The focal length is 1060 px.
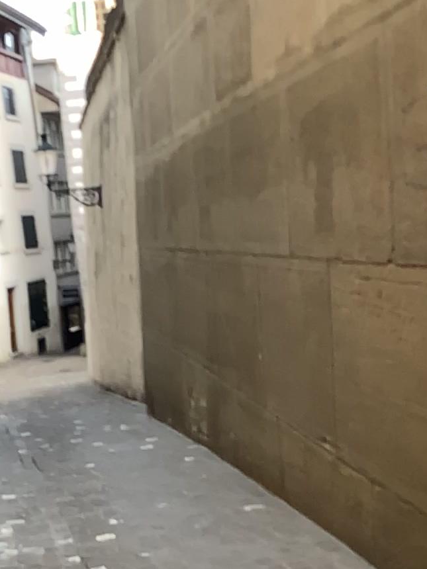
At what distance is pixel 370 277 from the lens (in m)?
4.30

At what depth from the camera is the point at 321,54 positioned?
4733mm

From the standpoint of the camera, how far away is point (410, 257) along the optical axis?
12.5ft

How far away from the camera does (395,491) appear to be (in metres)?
4.17
